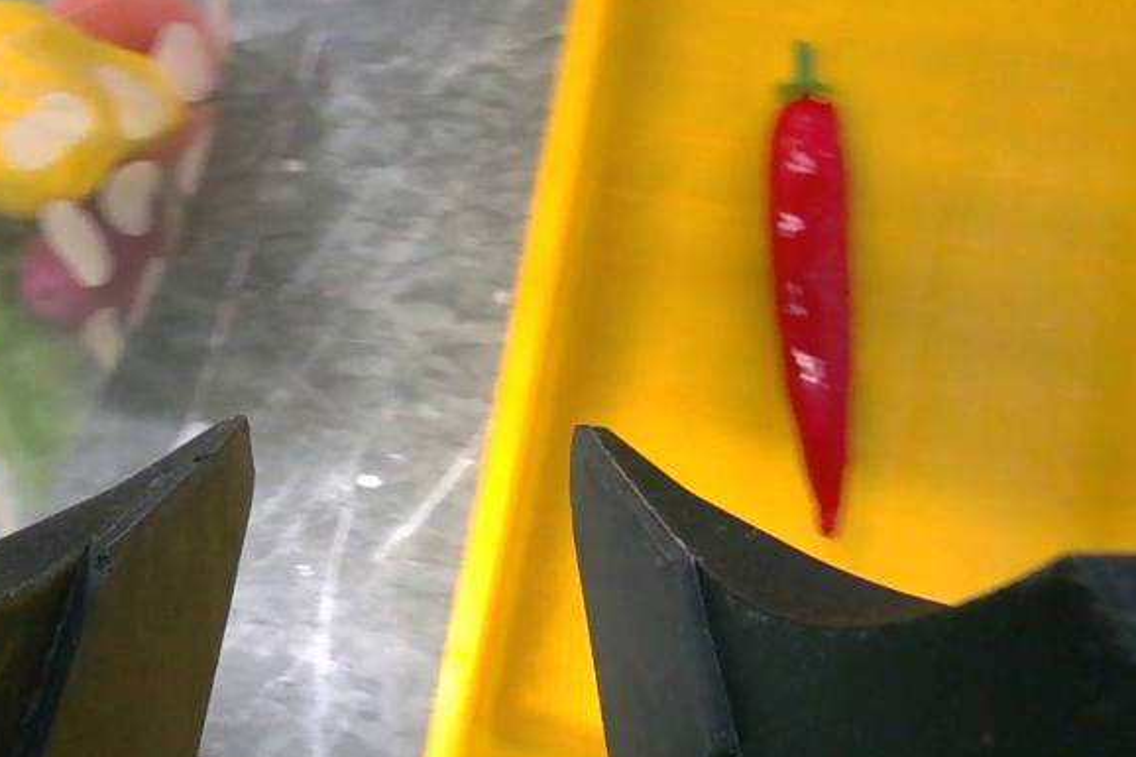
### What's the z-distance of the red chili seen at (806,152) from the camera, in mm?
311 millimetres

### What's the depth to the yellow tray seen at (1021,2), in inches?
13 inches

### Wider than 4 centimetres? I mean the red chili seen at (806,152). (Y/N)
N

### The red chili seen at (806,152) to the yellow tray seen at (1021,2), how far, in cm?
11 centimetres

